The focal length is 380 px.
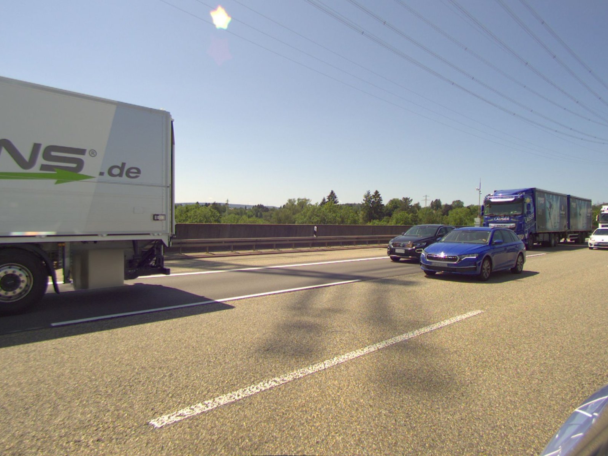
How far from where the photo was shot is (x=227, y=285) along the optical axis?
8.94 meters

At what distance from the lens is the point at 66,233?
6.22 m

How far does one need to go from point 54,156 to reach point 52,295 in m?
2.95

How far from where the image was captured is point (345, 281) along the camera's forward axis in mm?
10198

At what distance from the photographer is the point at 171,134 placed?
753 cm

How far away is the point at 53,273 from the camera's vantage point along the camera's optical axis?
786 centimetres

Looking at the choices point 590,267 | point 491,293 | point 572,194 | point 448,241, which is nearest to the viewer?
point 491,293

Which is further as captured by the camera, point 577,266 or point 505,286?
point 577,266

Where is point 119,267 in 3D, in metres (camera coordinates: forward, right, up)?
(7.43, -3.74, -0.76)

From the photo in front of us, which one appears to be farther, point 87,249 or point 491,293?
point 491,293

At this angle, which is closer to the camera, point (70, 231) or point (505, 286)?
point (70, 231)

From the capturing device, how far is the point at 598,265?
15.1 metres

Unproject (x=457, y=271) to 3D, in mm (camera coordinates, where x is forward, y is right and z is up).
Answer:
(10379, 4112, -1112)

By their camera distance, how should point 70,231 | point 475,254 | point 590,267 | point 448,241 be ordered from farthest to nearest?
point 590,267 > point 448,241 > point 475,254 > point 70,231

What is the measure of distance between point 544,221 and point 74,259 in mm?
28298

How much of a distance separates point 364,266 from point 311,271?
251cm

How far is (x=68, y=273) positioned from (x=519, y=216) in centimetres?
2504

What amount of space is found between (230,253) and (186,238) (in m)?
2.15

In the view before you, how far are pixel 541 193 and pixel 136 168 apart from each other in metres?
26.9

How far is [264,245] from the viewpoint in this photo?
20420 mm

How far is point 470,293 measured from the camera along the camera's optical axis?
27.9 feet

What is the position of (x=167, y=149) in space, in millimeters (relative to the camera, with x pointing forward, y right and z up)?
(7470, -2770, 1514)

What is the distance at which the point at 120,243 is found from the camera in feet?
24.0
